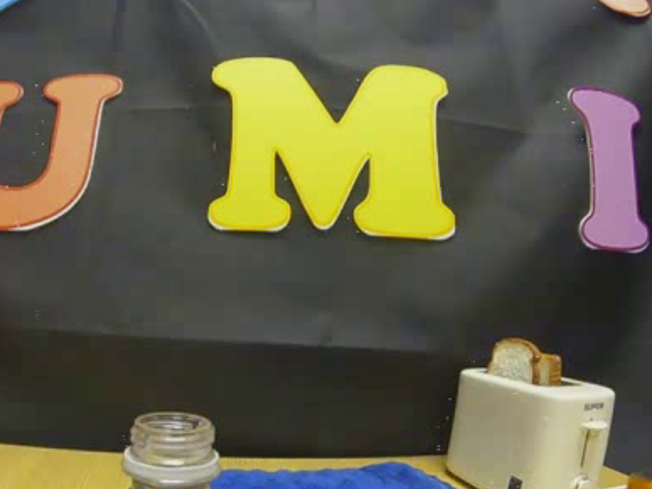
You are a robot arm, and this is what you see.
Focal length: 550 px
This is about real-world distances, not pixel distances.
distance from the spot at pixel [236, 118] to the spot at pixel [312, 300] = 28.6 cm
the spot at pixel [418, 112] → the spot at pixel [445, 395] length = 43.4 cm
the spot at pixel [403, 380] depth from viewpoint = 66.5 cm
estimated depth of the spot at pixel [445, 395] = 68.1 cm
